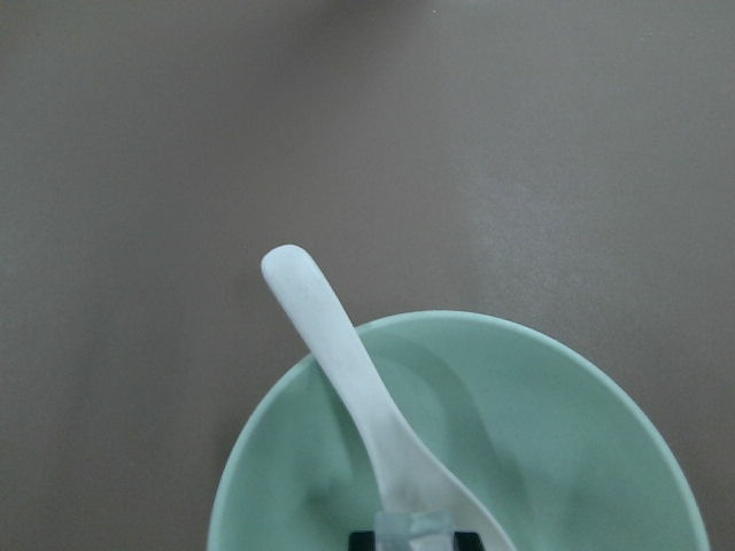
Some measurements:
viewer distance to the surface at (67, 299) = 26 cm.
distance the surface at (138, 473) to the surface at (433, 139) = 23 cm.
the surface at (485, 332) distance from viewpoint = 18 cm.
Euclidean distance the surface at (302, 240) to the surface at (67, 299) = 12 cm.
measured depth of the surface at (64, 147) = 32 cm.
depth reading for the surface at (433, 139) = 31 cm.
the surface at (306, 44) vs the surface at (138, 473) nearer = The surface at (138, 473).
the surface at (302, 240) depth from viewpoint = 27 cm.
